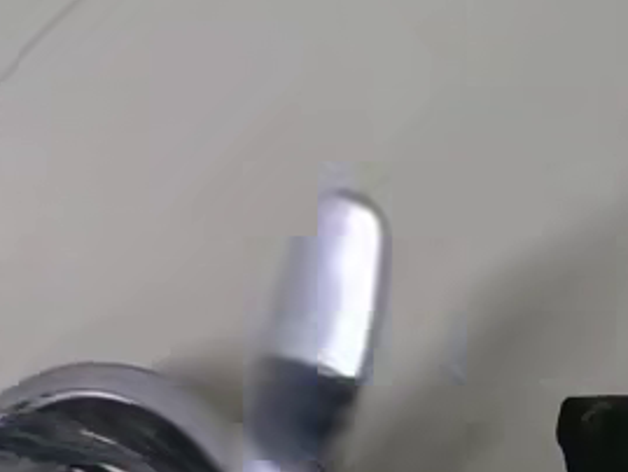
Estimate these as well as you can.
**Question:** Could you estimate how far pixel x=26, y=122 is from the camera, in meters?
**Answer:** 0.267m.

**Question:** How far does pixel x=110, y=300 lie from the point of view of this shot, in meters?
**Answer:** 0.203m.

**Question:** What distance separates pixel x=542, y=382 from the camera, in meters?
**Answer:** 0.129m.

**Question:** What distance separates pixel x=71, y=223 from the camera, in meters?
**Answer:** 0.229m.

